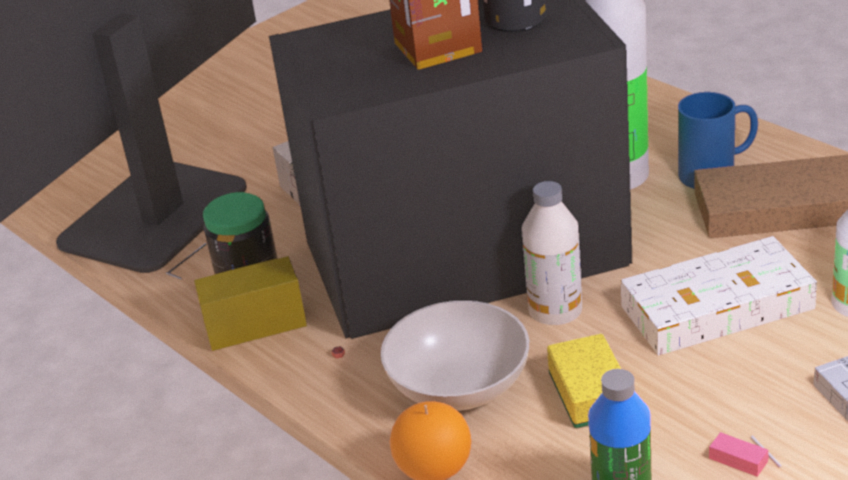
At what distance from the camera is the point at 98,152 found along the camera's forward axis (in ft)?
6.67

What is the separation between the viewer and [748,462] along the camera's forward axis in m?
1.39

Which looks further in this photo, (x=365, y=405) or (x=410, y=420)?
(x=365, y=405)

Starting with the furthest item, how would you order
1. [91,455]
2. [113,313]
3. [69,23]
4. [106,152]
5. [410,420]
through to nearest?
[113,313]
[91,455]
[106,152]
[69,23]
[410,420]

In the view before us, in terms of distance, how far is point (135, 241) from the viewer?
1821 mm

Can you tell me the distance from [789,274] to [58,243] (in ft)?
2.96

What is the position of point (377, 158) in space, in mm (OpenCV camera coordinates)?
(-49, -85, 1511)

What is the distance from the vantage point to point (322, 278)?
5.633 feet

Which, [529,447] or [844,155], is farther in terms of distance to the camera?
[844,155]

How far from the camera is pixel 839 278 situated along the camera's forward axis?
5.100 ft

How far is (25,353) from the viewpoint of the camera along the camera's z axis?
9.718 ft

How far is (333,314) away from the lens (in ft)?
5.48

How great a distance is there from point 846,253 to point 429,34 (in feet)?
1.63

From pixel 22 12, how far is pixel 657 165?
80.1cm

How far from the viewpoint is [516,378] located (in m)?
1.49

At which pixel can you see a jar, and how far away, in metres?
(238, 232), 1.669 metres

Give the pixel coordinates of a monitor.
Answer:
[102,91]

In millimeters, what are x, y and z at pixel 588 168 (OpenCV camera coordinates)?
(181, -79, 1595)

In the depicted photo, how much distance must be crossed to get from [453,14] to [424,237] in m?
0.24
